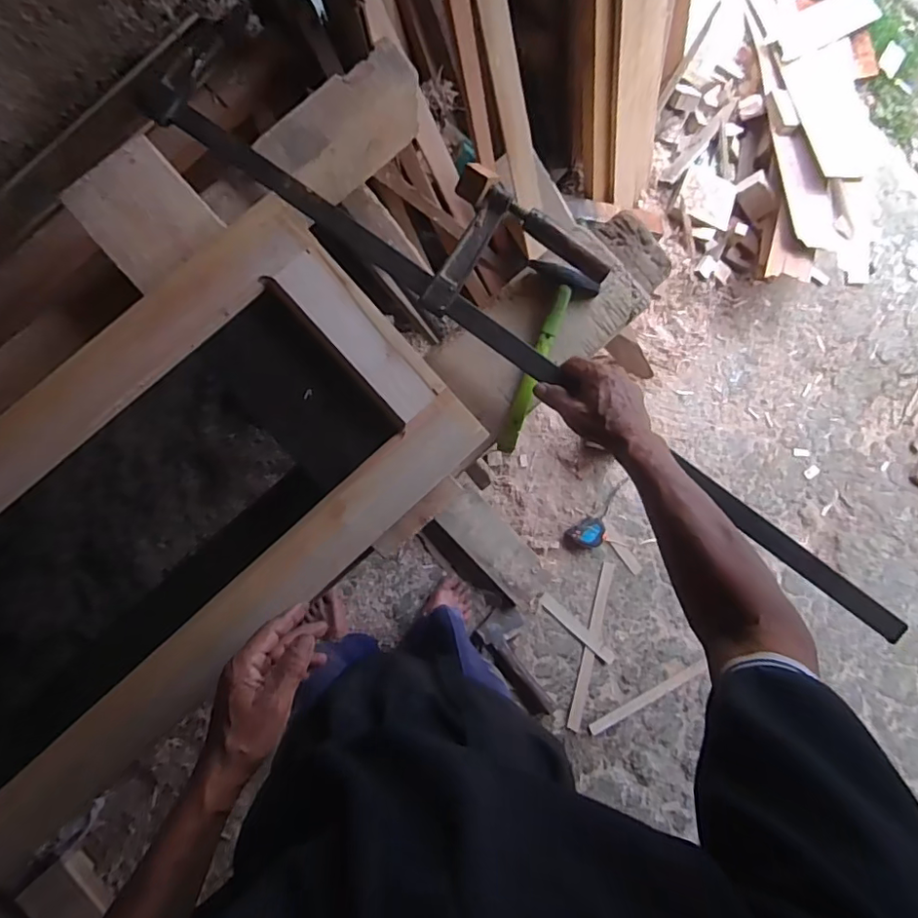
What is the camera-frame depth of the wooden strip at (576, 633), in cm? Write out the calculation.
Opposite edges: (539, 598), (613, 661)
True size across the view ≈ 24.4 cm
Size in pixels = √((613 - 539)² + (661 - 598)²) = 97 px
Focal length ≈ 550 px
Distance from the camera = focal length · true size / size in pixels = 550 · 24.4 / 97 = 138.4 cm
